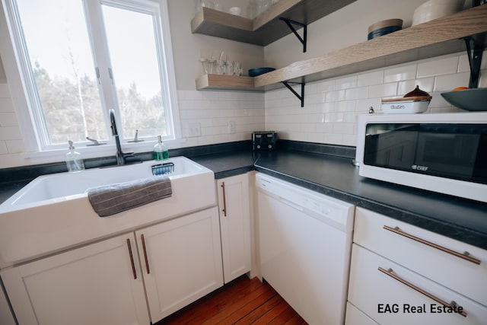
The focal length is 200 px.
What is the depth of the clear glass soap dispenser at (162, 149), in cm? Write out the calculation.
Opposite edges: (159, 135), (161, 161)
Actual size ≈ 20.1 cm
Apparent size = √((161 - 159)² + (161 - 135)²) = 26 px
Distance = focal length · actual size / apparent size = 200 · 20.1 / 26 = 154.6 cm
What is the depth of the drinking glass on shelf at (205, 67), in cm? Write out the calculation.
Opposite edges: (204, 57), (205, 74)
Actual size ≈ 13.5 cm
Apparent size = √((205 - 204)² + (74 - 57)²) = 17 px
Distance = focal length · actual size / apparent size = 200 · 13.5 / 17 = 158.8 cm
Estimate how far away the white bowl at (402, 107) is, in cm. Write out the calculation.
Opposite edges: (381, 108), (428, 106)
Actual size ≈ 20.1 cm
Apparent size = √((428 - 381)² + (108 - 106)²) = 47 px
Distance = focal length · actual size / apparent size = 200 · 20.1 / 47 = 85.5 cm
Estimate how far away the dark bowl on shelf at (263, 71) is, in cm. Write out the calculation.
Opposite edges: (248, 73), (275, 69)
Actual size ≈ 22.7 cm
Apparent size = √((275 - 248)² + (73 - 69)²) = 27 px
Distance = focal length · actual size / apparent size = 200 · 22.7 / 27 = 168.1 cm
